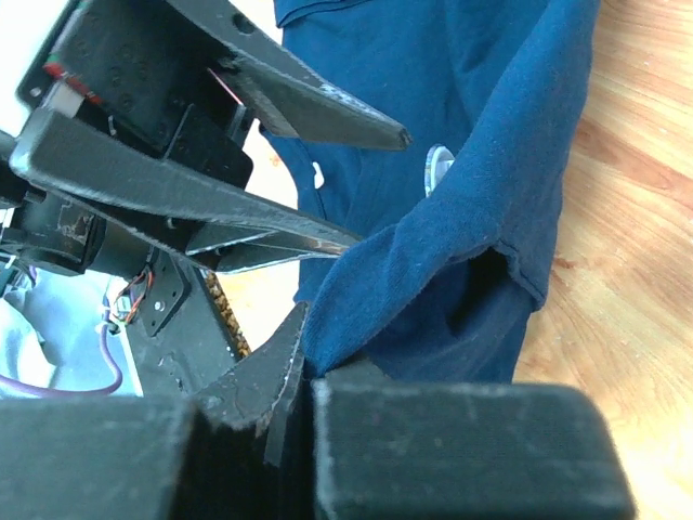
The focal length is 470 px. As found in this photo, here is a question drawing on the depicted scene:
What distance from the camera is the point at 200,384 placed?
0.404 meters

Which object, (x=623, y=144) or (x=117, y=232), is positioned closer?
(x=623, y=144)

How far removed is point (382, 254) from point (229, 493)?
6.8 centimetres

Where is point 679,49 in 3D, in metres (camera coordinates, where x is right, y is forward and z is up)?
(0.169, 0.236, 0.107)

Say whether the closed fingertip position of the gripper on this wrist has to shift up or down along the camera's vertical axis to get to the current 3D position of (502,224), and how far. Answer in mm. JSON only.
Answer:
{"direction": "up", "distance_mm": 27}

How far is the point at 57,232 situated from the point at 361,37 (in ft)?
1.020

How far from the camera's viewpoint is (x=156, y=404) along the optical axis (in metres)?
0.033

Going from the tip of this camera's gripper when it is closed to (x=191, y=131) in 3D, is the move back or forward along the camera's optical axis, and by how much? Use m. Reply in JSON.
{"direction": "forward", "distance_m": 0.045}

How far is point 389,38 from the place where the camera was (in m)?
0.349

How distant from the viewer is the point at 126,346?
495mm

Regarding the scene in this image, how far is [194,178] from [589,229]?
0.195 metres

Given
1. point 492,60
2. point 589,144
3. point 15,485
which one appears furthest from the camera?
point 492,60

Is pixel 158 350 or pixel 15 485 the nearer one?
pixel 15 485

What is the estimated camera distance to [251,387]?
0.266ft

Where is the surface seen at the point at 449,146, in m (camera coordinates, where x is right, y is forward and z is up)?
(0.065, 0.295, 0.072)

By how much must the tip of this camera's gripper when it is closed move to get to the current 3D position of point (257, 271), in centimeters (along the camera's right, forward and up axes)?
(-6.7, 24.8, 0.7)

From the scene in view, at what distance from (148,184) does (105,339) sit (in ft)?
1.407

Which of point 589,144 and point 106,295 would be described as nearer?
point 589,144

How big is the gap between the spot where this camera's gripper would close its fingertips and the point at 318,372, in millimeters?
59

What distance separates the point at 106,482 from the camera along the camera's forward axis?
0.097ft

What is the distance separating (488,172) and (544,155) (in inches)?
1.47

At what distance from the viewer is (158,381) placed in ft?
1.446

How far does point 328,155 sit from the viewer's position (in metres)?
0.362

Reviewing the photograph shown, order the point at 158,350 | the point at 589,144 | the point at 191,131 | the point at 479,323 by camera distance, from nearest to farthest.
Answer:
the point at 479,323, the point at 191,131, the point at 589,144, the point at 158,350

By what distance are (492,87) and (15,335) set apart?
0.673 metres

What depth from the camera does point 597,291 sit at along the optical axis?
9.09 inches

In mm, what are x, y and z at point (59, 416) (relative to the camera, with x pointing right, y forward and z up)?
(-20, 32, -11)
